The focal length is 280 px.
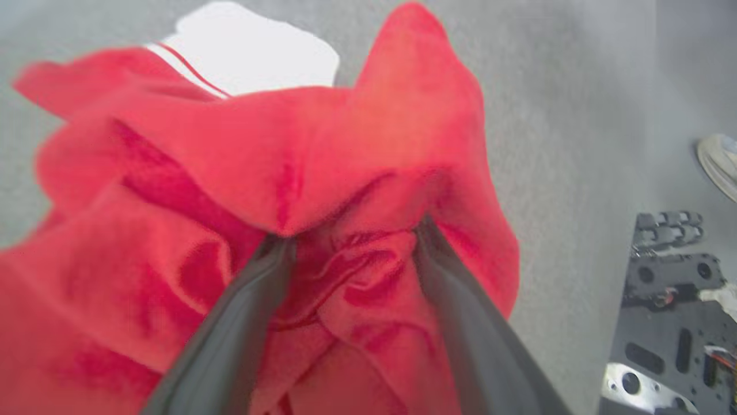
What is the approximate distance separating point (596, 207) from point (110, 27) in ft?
1.324

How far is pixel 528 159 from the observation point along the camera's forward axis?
0.633 ft

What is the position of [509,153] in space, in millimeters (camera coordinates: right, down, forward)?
(98, -31, 192)

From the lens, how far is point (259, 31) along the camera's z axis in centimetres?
21.5

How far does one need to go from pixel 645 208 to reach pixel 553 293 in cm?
11.5

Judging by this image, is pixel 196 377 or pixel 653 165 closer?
pixel 196 377

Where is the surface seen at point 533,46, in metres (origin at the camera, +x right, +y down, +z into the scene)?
(0.144, -0.132, 0.239)

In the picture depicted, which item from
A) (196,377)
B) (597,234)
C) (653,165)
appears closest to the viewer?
(196,377)

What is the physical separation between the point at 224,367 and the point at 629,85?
1.171 ft

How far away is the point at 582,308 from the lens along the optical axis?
0.165m

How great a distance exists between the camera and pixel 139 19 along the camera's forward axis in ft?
0.736

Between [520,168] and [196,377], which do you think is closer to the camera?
[196,377]

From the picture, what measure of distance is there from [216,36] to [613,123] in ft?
1.067

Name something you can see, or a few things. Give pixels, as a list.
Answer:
- pale shoe (719, 164)

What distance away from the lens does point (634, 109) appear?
23.5 centimetres

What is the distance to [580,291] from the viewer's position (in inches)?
6.62

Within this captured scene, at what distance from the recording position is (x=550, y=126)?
0.207 metres

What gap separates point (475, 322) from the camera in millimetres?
64
